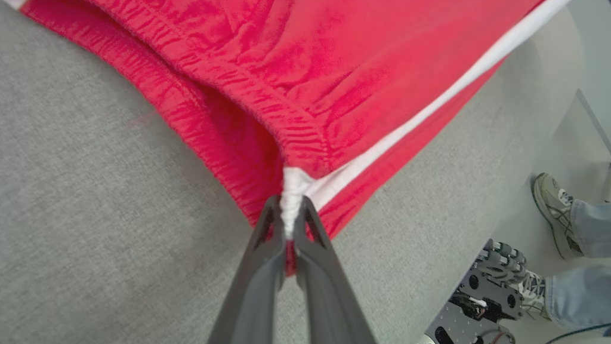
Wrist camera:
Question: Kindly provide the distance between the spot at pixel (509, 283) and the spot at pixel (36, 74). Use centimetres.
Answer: About 68 cm.

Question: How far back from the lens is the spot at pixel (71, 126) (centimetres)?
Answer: I'd say 13 cm.

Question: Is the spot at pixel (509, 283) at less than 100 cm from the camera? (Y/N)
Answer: Y

